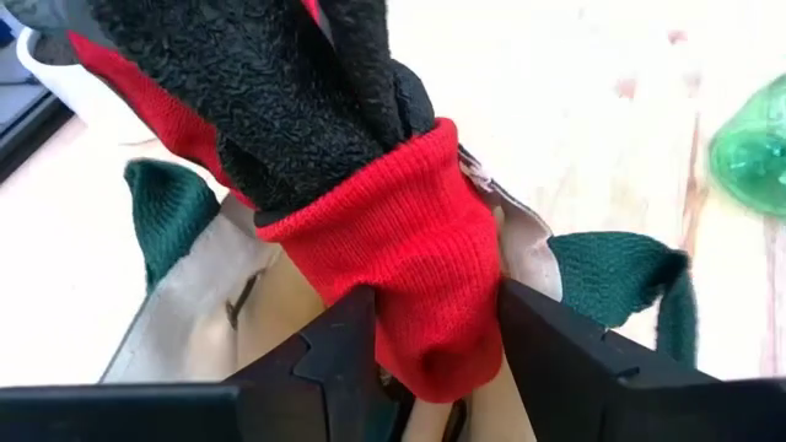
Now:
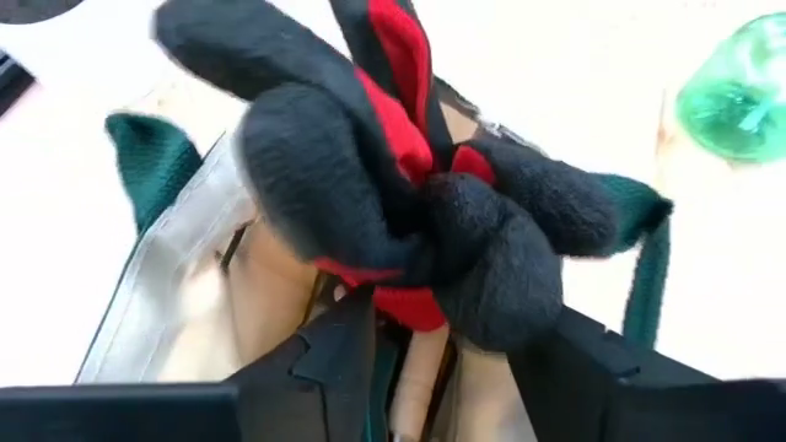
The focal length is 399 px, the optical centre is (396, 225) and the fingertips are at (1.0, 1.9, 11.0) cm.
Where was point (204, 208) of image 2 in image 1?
[218, 255]
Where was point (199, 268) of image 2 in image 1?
[209, 319]
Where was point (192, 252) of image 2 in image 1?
[203, 302]
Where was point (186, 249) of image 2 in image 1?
[197, 300]
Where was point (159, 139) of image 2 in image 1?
[176, 183]
